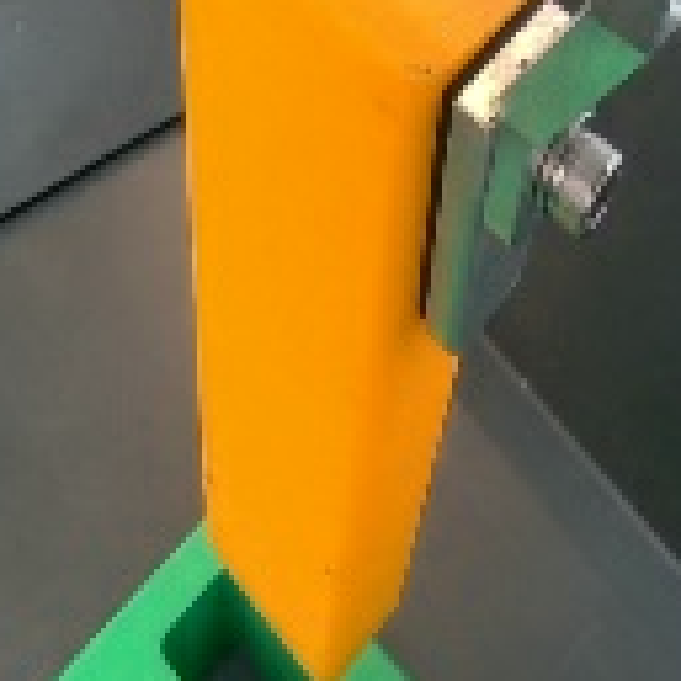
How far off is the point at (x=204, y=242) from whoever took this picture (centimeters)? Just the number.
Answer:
16.0
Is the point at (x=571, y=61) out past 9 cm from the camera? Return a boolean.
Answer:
true
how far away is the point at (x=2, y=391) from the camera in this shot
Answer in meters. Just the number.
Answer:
0.395
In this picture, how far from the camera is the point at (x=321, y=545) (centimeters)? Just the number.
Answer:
18.2
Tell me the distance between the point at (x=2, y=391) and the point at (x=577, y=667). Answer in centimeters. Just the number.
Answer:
27.9
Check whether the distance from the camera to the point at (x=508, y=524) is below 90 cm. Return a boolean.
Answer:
true
